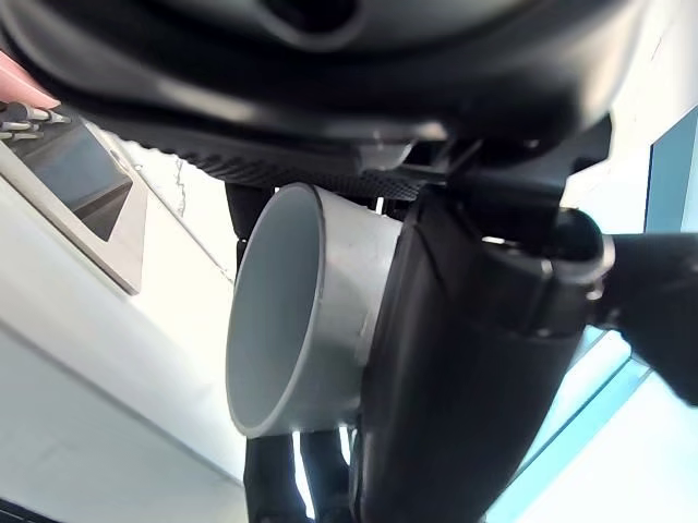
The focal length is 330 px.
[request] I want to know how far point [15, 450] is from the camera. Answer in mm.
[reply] 95 mm
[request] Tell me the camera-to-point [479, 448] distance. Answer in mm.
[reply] 63 mm
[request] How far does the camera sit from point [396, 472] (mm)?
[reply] 70 mm
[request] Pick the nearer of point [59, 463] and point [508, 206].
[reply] point [508, 206]
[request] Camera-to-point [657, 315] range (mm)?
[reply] 62 mm
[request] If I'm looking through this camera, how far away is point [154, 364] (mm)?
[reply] 139 mm
